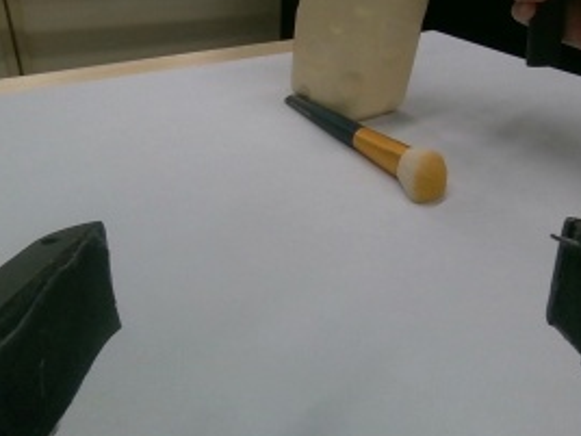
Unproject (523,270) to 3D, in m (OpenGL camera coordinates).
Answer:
(0.124, -0.028, -0.251)

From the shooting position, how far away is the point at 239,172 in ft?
1.004

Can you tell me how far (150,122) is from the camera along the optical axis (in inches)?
13.89

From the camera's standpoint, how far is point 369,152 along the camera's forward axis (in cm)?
32.9

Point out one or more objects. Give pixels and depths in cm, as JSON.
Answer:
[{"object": "small brush", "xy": [378, 148], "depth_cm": 32.3}, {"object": "cup", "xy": [356, 40], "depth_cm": 34.0}]

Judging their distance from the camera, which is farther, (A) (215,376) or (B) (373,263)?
(B) (373,263)

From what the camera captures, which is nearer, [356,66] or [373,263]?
[373,263]

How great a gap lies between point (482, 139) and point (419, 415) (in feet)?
0.897

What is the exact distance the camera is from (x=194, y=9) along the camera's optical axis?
61.57 inches

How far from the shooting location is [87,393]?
0.552 ft

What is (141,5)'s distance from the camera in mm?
1461

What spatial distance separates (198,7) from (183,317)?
1.586 meters

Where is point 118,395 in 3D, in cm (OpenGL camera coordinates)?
(-6.2, -6.4, -16.9)

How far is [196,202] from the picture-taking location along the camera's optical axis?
27.2 centimetres

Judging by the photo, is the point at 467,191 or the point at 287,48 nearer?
the point at 467,191

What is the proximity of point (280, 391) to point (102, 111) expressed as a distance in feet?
0.902

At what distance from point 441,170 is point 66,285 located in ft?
0.840

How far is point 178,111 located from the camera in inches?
14.65
